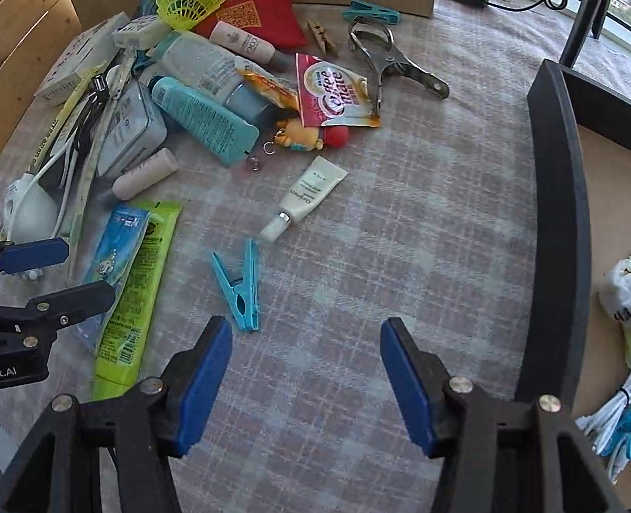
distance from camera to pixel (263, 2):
22.2cm
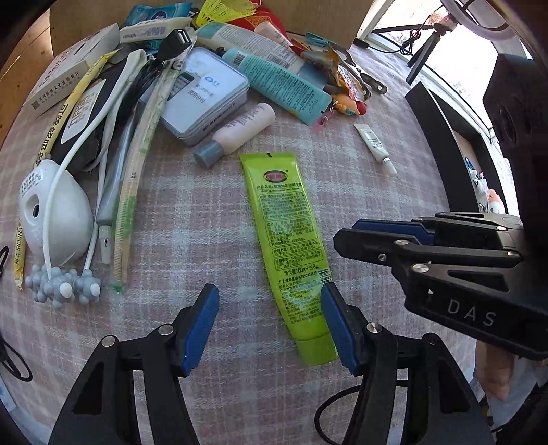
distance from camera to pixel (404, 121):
22.6cm
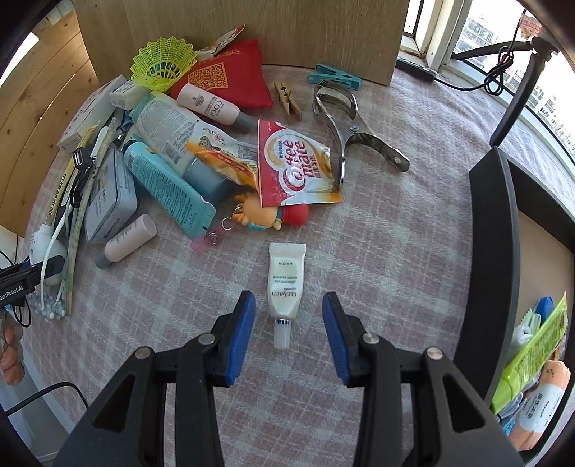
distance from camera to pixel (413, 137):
16.6cm
